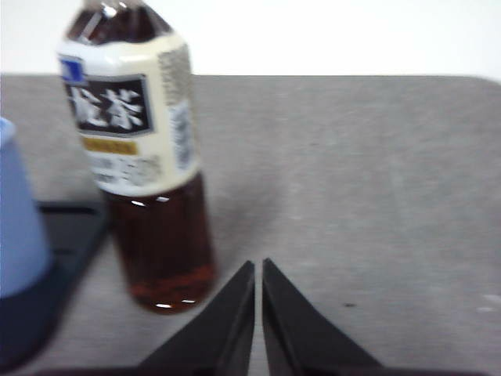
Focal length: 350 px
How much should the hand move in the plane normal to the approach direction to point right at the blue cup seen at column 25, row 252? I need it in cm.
15.8 left, 5.7 down
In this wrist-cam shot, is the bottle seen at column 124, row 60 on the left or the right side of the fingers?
left
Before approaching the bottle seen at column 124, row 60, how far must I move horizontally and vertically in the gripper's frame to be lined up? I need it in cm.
5.8 left, 6.8 up
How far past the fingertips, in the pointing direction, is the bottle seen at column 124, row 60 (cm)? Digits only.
5.9
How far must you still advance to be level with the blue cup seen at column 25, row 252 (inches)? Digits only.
4.1
